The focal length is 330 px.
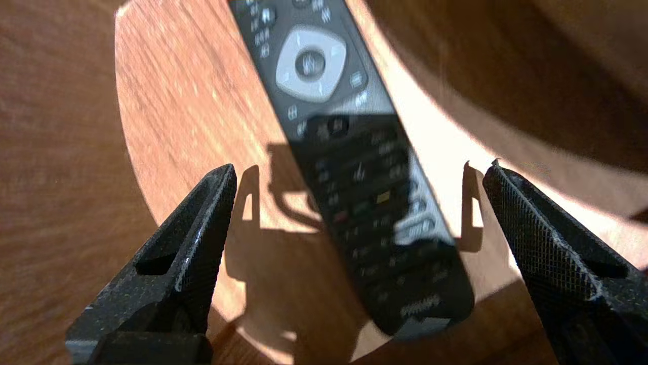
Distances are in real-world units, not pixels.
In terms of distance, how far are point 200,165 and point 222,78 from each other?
0.047 m

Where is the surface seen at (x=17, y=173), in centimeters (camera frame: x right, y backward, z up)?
(-11.8, -12.5, 0.4)

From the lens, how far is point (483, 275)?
5.93 inches

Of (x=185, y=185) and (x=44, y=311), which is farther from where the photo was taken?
(x=185, y=185)

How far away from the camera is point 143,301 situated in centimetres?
6.5

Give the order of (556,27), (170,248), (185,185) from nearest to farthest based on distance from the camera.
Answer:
(170,248)
(556,27)
(185,185)

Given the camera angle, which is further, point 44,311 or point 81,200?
point 81,200

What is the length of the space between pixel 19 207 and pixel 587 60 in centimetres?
23.4

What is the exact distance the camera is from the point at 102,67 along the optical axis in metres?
0.173

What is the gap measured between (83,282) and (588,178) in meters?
0.214

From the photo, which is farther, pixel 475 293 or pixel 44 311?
pixel 475 293

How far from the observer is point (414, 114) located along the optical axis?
0.152 metres

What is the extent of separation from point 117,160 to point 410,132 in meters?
0.152

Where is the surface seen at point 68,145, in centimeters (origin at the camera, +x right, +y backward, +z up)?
(-11.7, -14.8, 1.8)

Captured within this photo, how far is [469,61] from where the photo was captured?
0.479 feet

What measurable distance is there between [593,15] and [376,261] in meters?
0.139

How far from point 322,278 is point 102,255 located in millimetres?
101

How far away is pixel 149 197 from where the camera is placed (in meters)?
0.181

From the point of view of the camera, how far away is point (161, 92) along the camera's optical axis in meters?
0.178

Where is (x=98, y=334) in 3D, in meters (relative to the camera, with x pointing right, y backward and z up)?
(-0.041, -0.058, -0.027)

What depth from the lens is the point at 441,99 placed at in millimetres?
149

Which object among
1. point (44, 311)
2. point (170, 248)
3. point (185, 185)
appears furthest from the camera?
point (185, 185)

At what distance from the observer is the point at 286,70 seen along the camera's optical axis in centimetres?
15.4
